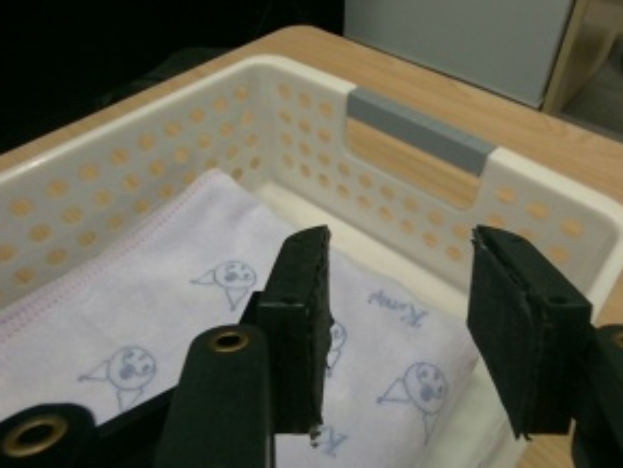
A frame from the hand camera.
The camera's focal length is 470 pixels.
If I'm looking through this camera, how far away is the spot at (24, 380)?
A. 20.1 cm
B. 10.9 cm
A.
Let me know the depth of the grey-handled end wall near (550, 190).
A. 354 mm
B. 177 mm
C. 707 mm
B.
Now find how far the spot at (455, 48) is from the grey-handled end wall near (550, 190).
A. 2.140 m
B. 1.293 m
B.
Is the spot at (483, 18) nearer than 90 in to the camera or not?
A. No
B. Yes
B.
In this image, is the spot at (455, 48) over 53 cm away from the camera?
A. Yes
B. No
A.
